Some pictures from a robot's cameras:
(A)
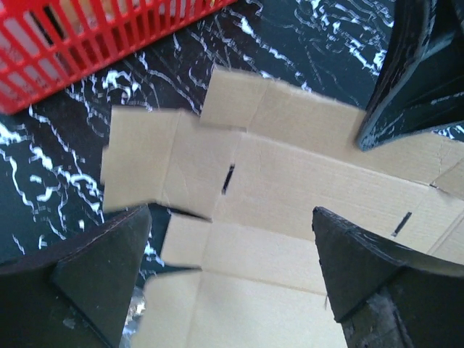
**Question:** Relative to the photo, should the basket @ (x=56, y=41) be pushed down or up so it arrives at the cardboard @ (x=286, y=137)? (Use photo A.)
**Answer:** Down

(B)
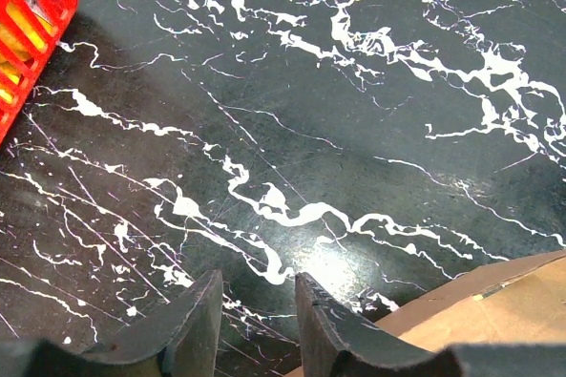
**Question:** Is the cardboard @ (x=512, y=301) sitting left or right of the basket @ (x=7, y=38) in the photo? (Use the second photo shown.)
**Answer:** Right

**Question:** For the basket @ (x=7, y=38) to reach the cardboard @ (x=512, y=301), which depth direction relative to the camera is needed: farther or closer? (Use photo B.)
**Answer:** Closer

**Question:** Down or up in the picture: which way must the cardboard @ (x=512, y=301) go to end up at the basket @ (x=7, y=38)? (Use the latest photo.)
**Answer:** Up

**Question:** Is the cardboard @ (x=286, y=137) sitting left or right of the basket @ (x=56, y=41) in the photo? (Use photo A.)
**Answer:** Right

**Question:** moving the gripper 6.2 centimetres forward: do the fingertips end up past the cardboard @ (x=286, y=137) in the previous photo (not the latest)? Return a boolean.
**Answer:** False

